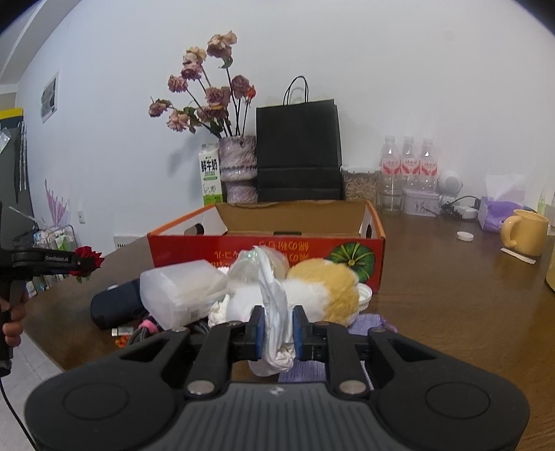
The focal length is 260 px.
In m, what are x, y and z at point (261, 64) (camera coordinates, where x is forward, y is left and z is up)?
(0.755, 0.062, 0.671)

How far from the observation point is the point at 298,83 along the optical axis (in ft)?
2.447

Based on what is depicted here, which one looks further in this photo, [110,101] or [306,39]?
[110,101]

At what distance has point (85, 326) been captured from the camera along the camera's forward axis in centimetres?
25.9

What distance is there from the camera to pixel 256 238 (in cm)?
32.0

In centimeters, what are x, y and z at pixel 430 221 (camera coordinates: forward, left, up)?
(59.1, -40.0, 7.7)

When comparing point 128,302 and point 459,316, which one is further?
point 128,302

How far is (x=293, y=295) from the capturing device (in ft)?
0.687

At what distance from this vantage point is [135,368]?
5.7 cm

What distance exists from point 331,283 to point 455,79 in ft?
2.864

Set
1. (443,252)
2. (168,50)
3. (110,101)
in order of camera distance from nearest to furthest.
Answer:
(443,252) → (168,50) → (110,101)

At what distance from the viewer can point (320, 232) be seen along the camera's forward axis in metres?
0.537

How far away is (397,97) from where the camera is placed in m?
0.662

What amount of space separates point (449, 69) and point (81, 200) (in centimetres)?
206.4

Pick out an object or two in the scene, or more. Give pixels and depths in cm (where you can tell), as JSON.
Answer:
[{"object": "open red cardboard box", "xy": [267, 243]}, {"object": "black paper bag", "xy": [298, 153], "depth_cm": 73.5}, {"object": "brown wooden table", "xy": [451, 312], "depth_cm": 24.5}, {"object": "yellow mug", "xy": [526, 232]}]

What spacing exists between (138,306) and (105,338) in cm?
6.1

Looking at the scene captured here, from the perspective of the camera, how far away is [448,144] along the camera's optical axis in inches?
25.87

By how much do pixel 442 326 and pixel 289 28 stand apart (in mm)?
987
